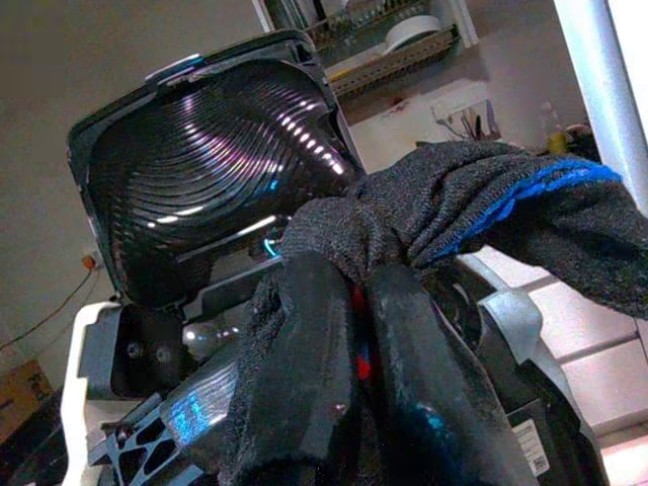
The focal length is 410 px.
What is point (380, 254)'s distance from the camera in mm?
95

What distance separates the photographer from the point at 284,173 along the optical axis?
640 millimetres

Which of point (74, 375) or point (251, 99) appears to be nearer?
point (74, 375)

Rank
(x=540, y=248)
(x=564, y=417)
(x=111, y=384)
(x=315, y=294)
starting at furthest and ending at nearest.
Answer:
(x=564, y=417) > (x=111, y=384) > (x=540, y=248) > (x=315, y=294)

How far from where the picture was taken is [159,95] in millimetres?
643

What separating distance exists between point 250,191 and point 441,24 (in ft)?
3.231

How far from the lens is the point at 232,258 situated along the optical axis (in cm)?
69.9

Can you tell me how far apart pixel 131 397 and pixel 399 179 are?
14.0 cm

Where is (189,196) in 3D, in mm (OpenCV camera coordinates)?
(-212, -64, 648)

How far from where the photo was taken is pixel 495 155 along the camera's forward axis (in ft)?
0.346

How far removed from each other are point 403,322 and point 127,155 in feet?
2.252

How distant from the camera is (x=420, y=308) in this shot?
7.5cm

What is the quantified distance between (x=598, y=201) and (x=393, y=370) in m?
0.067

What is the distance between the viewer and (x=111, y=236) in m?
0.668

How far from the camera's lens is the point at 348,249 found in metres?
0.095

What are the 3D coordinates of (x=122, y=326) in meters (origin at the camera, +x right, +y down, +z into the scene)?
(-0.086, 0.038, 0.174)

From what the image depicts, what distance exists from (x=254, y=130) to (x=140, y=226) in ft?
0.793

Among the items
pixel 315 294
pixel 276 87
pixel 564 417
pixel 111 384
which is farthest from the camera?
pixel 276 87

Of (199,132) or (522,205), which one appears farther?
(199,132)

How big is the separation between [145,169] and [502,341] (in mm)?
567

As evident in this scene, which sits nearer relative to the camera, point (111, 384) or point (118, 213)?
point (111, 384)

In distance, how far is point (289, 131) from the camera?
2.072 feet

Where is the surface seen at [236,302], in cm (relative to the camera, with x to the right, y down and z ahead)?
(-14.9, 11.1, 70.1)
